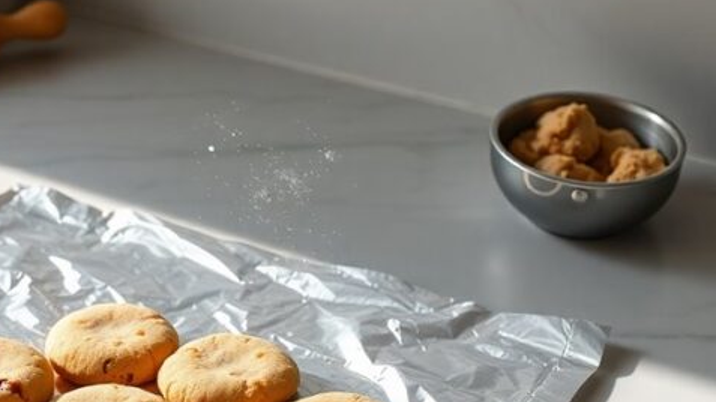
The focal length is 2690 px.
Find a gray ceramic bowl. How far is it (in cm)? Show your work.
Position in the image: (577, 194)
Opposite edges: (493, 167), (680, 171)
Span in the image = √((680 - 493)² + (171 - 167)²) = 187 px
Real span ≈ 10.2 cm
Distance = focal length × real span / span in the image = 2690 × 10.2 / 187 = 146.7 cm
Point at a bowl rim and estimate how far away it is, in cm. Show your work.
Position in the image: (586, 98)
Opposite edges: (490, 131), (685, 144)
Span in the image = √((685 - 490)² + (144 - 131)²) = 195 px
Real span ≈ 10.5 cm
Distance = focal length × real span / span in the image = 2690 × 10.5 / 195 = 144.8 cm
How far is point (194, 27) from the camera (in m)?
1.678
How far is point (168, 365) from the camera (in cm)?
137.2
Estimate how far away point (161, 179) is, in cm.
155.3
